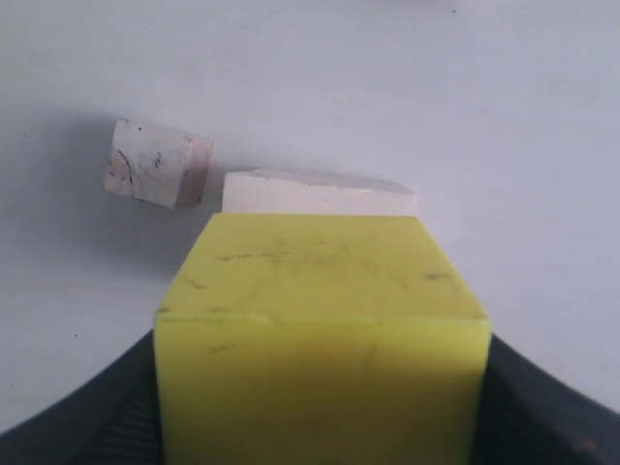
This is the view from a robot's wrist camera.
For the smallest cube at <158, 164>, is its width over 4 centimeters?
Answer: yes
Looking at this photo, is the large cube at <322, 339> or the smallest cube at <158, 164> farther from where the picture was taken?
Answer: Farther: the smallest cube
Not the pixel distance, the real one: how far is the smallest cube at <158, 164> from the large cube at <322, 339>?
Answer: Roughly 0.192 meters in a straight line.
